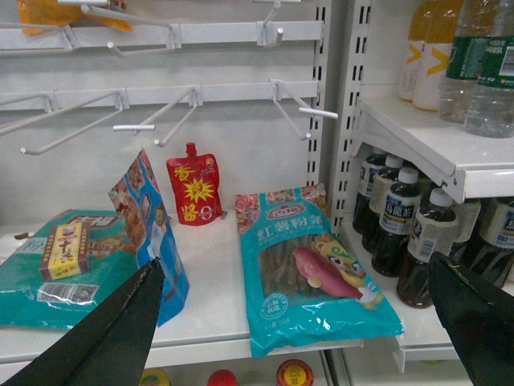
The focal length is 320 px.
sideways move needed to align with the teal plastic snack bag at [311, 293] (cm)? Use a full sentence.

The left/right displacement of the teal plastic snack bag at [311, 293] relative to the tool tip is 6 centimeters right.

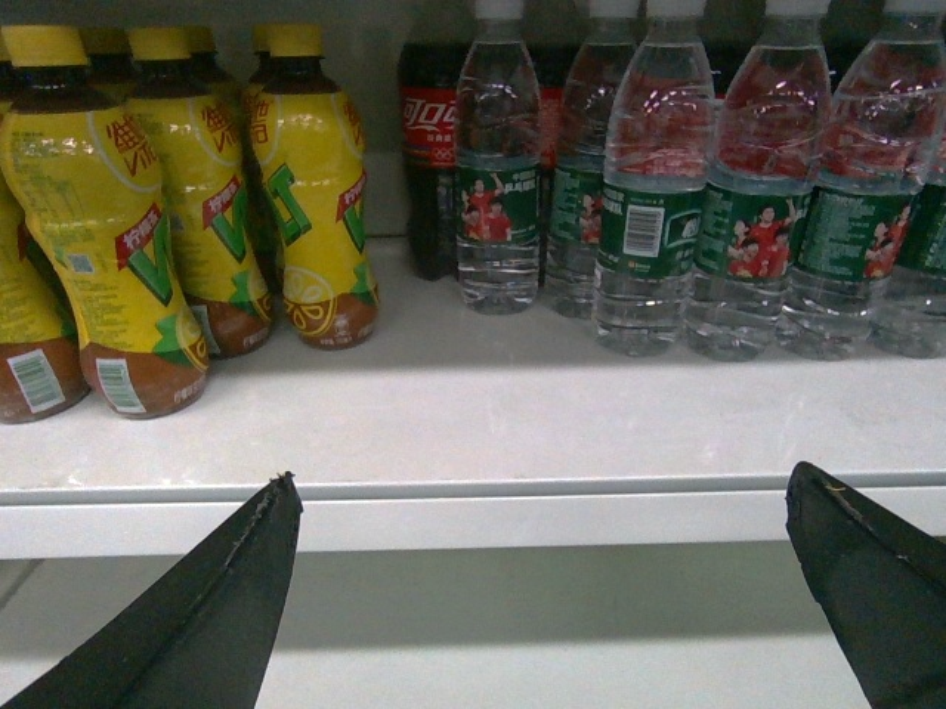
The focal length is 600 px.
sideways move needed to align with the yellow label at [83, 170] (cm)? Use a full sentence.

The left/right displacement of the yellow label at [83, 170] relative to the tool tip is 19 centimeters left.

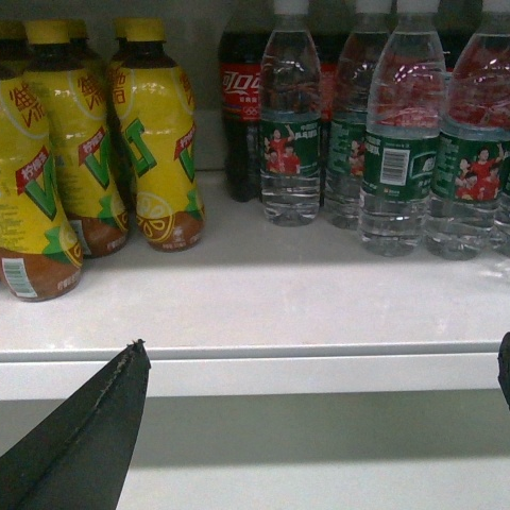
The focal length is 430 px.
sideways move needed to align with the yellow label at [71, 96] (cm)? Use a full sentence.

The left/right displacement of the yellow label at [71, 96] relative to the tool tip is 17 centimeters left.

